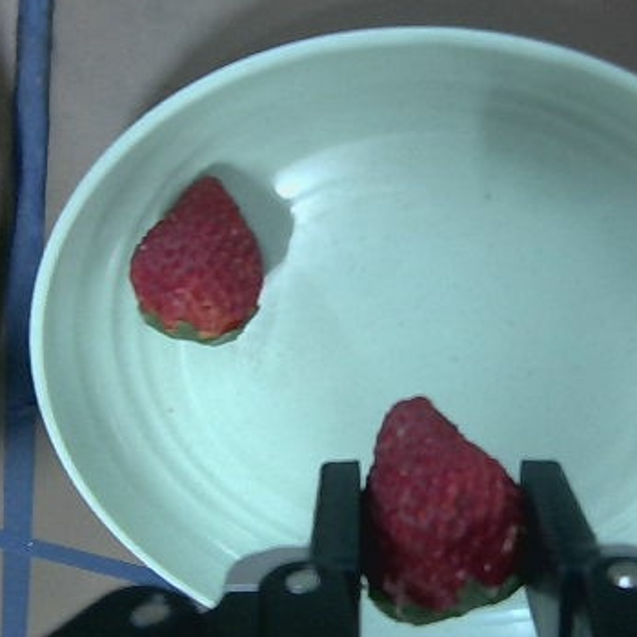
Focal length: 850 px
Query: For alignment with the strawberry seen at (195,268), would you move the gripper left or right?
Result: left
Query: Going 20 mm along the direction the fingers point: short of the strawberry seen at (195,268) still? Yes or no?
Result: yes
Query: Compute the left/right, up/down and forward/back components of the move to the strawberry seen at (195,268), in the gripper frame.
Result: left: 54 mm; up: 39 mm; forward: 39 mm
